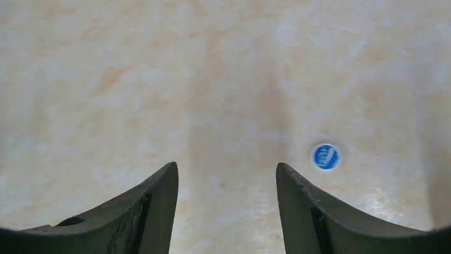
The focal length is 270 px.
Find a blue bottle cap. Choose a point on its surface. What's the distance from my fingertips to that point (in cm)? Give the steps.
Where the fingertips would meet: at (227, 167), depth ≈ 14.9 cm
Blue bottle cap: at (326, 156), depth ≈ 27.6 cm
Ahead = object depth - fingertip depth = 27.6 - 14.9 = 12.7 cm
Right of the fingertips ≈ 9.7 cm
Down from the fingertips ≈ 0.7 cm
Distance = √(ahead² + right² + down²) = √(12.7² + 9.7² + 0.7²) = 16.0 cm
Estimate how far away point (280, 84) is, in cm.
31.4
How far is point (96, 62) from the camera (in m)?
0.394
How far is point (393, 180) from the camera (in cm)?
26.9
